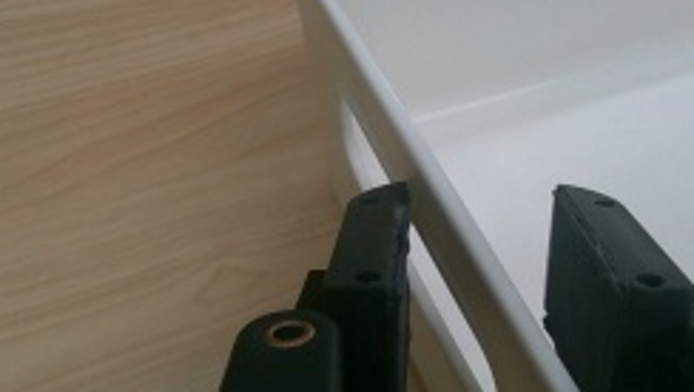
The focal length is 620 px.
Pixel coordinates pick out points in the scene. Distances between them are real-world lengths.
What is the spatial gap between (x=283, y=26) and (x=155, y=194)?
9.7cm

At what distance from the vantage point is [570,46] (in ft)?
0.743

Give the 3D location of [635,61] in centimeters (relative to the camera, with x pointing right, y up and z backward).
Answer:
(11.6, 5.5, -23.8)

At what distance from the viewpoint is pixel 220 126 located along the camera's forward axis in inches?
9.14

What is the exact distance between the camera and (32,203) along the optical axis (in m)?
0.214

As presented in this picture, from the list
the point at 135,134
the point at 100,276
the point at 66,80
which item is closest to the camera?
the point at 100,276

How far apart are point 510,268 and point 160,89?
0.149 meters

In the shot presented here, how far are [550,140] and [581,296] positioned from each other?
0.142m

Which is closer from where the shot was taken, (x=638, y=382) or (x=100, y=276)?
(x=638, y=382)

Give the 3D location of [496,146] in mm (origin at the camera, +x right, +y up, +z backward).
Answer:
(53, 18, -215)

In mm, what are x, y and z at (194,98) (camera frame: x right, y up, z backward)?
(-56, 37, -243)

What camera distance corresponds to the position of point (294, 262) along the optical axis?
0.629 ft

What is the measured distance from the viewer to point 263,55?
25.7cm

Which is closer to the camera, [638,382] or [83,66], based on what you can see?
[638,382]

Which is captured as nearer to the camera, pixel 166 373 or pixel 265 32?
pixel 166 373

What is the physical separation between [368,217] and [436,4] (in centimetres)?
12.6

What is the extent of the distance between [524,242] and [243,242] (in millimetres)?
89

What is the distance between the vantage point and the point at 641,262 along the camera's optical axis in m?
0.074

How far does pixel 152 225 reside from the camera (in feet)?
0.673

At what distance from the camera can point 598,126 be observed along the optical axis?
0.220 metres

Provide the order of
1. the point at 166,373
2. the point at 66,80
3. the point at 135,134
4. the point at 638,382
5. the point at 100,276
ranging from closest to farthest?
the point at 638,382, the point at 166,373, the point at 100,276, the point at 135,134, the point at 66,80

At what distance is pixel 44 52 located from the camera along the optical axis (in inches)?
10.38
